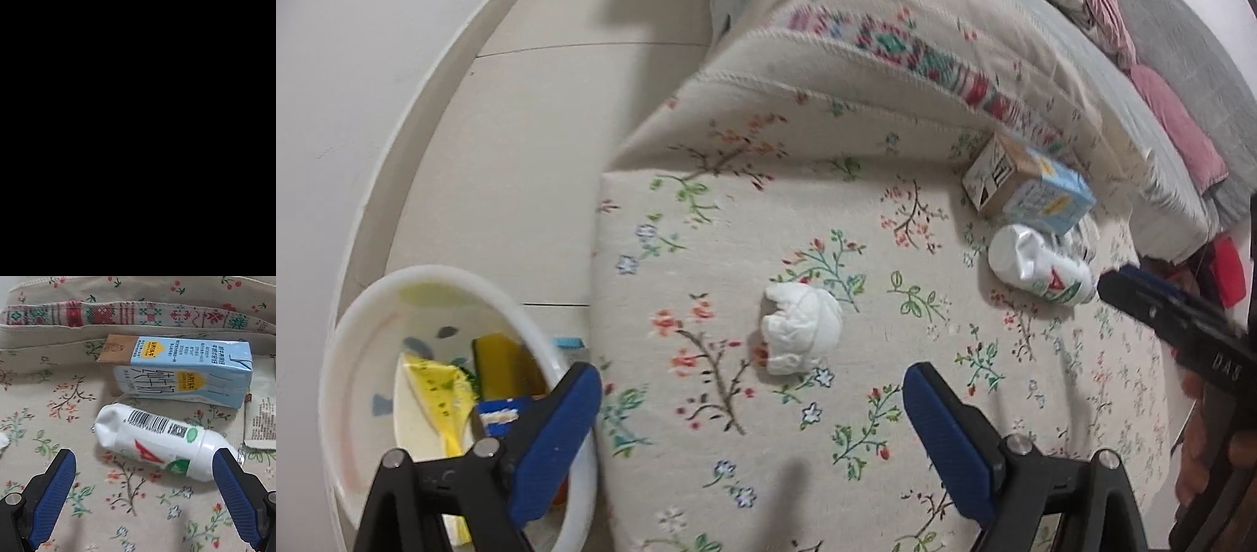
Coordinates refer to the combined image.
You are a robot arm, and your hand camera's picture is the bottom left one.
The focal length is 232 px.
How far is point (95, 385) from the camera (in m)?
0.24
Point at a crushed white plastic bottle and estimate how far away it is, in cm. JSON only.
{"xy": [162, 442], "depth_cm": 15.9}
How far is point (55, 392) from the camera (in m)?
0.24
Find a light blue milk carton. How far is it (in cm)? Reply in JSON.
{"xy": [180, 368], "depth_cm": 16.6}
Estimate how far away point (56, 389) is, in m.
0.24
